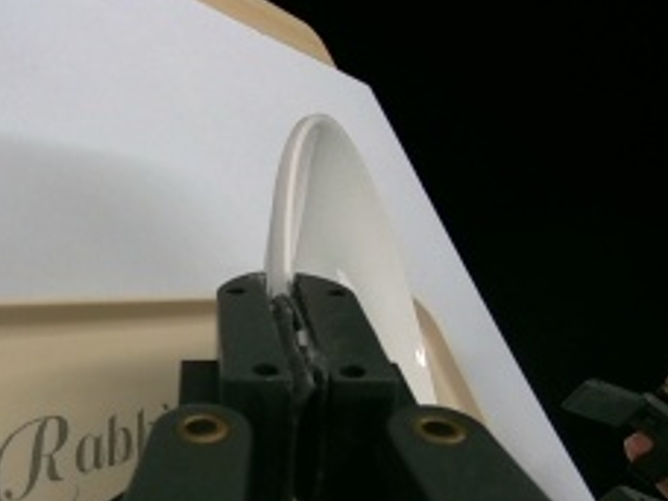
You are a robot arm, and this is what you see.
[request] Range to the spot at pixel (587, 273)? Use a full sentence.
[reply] In camera coordinates, the spot at pixel (587, 273) has a depth of 117.3 cm.
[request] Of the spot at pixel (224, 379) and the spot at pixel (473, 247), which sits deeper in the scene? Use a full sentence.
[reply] Ranking the spot at pixel (224, 379) and the spot at pixel (473, 247) by depth, the farther comes out as the spot at pixel (473, 247).
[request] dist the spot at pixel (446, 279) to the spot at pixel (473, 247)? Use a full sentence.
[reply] The real-world distance between the spot at pixel (446, 279) and the spot at pixel (473, 247) is approximately 70.1 cm.
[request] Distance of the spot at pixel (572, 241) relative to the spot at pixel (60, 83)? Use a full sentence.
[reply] The real-world distance between the spot at pixel (60, 83) and the spot at pixel (572, 241) is approximately 104.0 cm.
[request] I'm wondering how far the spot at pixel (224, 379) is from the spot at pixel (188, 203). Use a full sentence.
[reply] Measured in 3D, the distance from the spot at pixel (188, 203) to the spot at pixel (224, 379) is 25.1 cm.
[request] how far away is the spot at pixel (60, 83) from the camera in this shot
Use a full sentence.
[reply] The estimated depth of the spot at pixel (60, 83) from the camera is 28.2 cm.
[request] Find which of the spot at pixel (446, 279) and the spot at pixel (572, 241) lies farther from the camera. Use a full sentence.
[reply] Given the spot at pixel (446, 279) and the spot at pixel (572, 241), the farther one from the lens is the spot at pixel (572, 241).
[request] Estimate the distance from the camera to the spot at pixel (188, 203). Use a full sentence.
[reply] The depth of the spot at pixel (188, 203) is 32.1 cm.
